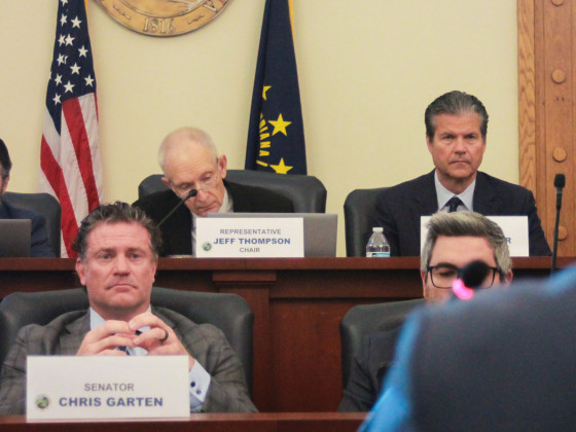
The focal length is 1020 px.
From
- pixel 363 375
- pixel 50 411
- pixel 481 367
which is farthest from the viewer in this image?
pixel 363 375

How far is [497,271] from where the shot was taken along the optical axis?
2670 millimetres

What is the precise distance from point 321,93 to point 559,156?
140cm

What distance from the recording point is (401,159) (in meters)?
5.83

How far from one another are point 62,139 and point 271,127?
117 centimetres

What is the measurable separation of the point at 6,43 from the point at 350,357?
3.72m

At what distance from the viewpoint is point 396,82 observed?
5846 millimetres

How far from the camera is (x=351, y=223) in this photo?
4.47m

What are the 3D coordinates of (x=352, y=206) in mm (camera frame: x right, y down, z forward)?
(284, -43, 4495)

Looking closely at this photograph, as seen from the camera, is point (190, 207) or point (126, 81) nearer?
point (190, 207)

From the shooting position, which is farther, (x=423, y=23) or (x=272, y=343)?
(x=423, y=23)

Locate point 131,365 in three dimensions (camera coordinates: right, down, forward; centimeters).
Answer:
(-34, 32, 219)

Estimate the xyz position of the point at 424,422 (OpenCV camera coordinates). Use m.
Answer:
(0.08, 0.12, 0.59)

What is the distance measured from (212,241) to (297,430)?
192 cm

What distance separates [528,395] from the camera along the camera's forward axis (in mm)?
578

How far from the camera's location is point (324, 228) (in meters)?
3.80

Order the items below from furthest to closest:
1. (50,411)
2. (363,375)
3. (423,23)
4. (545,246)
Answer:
(423,23), (545,246), (363,375), (50,411)

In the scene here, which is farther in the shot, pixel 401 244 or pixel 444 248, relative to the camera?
pixel 401 244

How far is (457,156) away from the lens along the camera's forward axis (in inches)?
172

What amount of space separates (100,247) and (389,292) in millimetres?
1033

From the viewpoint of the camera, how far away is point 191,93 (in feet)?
19.2

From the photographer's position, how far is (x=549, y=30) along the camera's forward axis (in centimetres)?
580

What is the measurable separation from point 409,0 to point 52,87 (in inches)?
82.6
